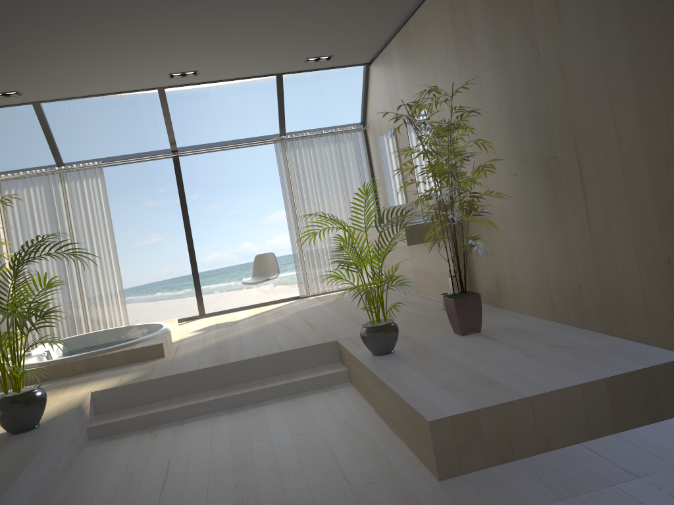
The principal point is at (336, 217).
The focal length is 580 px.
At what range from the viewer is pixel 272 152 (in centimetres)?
1769

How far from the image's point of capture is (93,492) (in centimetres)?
305

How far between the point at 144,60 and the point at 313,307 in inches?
124

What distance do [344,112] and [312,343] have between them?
13748 millimetres

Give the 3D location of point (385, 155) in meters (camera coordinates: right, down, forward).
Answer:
(0.58, -0.75, 7.03)

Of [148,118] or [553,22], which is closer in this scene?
[553,22]

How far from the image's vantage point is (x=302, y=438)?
3.32 metres

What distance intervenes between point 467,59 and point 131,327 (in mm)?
4503

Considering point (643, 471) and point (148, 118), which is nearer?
point (643, 471)

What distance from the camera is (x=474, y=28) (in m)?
4.38

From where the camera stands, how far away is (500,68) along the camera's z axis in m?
4.10

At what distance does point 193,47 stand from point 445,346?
3.60 metres

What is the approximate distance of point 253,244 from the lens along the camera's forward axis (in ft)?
57.7

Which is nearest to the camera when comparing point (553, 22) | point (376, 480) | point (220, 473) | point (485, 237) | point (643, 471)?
point (643, 471)

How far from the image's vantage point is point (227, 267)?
57.2ft

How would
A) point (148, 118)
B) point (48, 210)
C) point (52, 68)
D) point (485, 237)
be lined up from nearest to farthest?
1. point (485, 237)
2. point (52, 68)
3. point (48, 210)
4. point (148, 118)

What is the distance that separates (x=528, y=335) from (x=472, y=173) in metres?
1.10

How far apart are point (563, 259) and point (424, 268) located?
2314mm

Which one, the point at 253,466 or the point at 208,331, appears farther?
the point at 208,331

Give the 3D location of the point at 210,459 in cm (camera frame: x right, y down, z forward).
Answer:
(-70, 134, 322)

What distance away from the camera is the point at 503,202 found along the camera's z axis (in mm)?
4389

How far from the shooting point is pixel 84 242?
697 cm

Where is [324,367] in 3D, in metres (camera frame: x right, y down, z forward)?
(-0.10, 1.15, 4.45)
